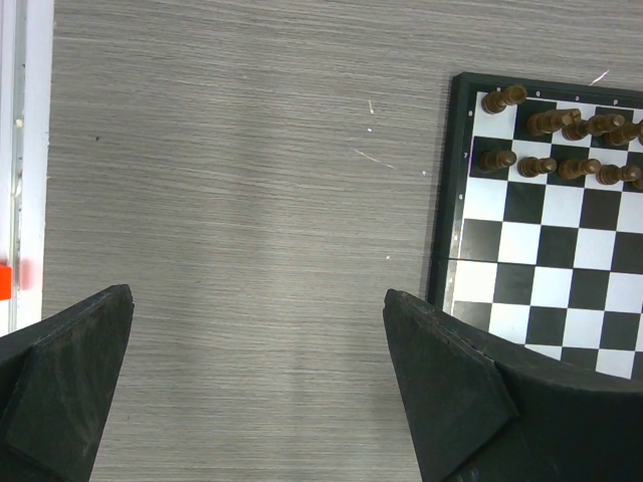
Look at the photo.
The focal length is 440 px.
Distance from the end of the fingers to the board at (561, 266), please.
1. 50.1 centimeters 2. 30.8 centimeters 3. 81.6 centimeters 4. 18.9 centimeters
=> 2.
